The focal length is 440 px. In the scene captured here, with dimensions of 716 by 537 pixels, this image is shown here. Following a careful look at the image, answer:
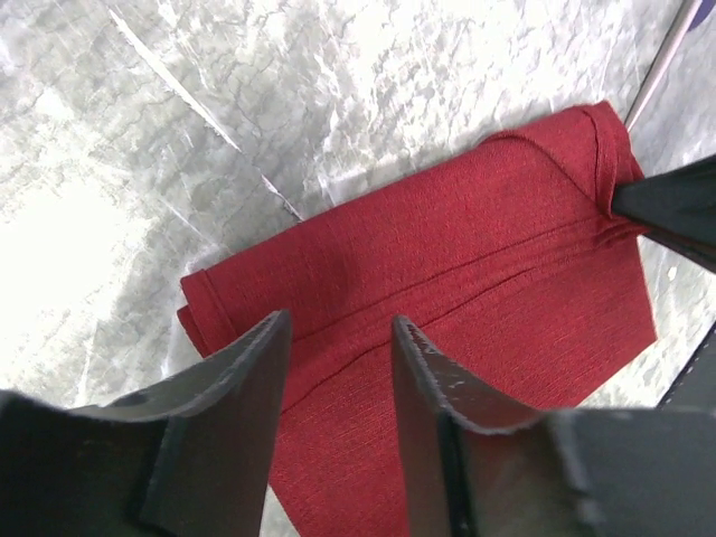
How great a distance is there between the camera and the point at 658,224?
214mm

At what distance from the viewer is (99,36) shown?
0.513 feet

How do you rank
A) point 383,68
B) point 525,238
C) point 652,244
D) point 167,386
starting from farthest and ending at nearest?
point 652,244, point 525,238, point 383,68, point 167,386

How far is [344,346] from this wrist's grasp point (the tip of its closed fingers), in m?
0.05

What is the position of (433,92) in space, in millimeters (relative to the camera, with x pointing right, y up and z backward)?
(38, 88, -214)

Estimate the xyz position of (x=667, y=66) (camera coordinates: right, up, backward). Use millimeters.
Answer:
(202, 133, -281)

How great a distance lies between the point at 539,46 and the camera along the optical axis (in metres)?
0.24

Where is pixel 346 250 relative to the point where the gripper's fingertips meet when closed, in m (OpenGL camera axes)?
(0.001, 0.027, -0.041)

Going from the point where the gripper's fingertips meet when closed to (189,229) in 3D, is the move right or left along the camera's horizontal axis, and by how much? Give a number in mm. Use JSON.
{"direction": "left", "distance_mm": 62}

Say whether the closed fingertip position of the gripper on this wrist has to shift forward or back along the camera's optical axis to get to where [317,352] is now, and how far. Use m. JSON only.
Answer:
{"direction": "forward", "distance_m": 0.045}

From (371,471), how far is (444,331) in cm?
8.0

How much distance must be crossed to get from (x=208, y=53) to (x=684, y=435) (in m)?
0.19

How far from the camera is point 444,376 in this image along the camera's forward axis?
90 mm

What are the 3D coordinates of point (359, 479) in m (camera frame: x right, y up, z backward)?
(0.002, -0.106, -0.222)

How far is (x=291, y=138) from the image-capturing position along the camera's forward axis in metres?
0.19

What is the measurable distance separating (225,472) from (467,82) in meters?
0.21

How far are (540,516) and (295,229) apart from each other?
156mm

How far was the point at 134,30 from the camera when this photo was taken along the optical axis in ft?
0.53

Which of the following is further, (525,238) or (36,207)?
(525,238)

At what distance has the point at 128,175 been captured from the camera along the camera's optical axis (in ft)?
0.55

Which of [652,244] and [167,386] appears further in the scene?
[652,244]

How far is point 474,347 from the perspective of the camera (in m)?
0.24

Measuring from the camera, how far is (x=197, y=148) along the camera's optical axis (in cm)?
17.5

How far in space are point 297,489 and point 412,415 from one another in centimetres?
14.2

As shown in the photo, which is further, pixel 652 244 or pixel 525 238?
pixel 652 244

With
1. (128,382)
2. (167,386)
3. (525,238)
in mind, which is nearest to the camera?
(167,386)

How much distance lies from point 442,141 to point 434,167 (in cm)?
1.9
